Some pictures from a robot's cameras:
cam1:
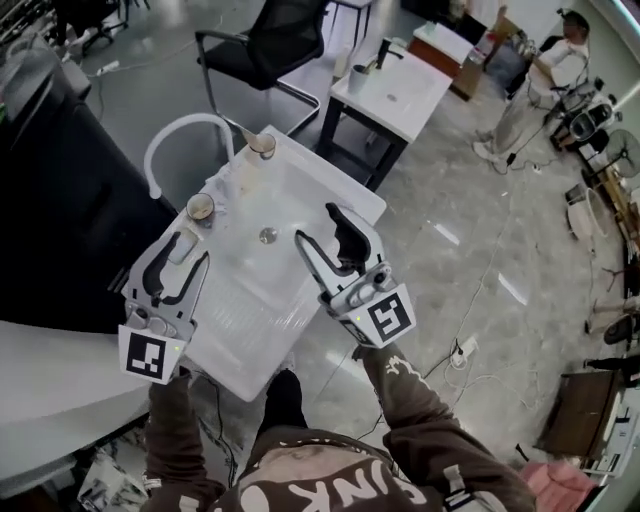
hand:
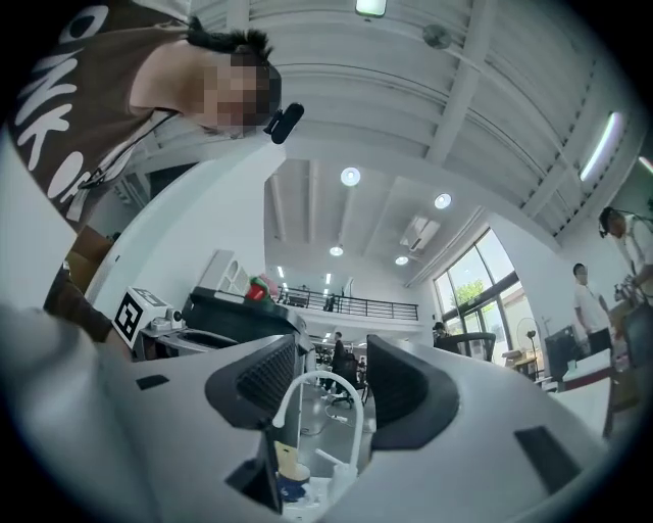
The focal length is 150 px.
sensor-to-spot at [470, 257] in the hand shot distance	13.8 feet.
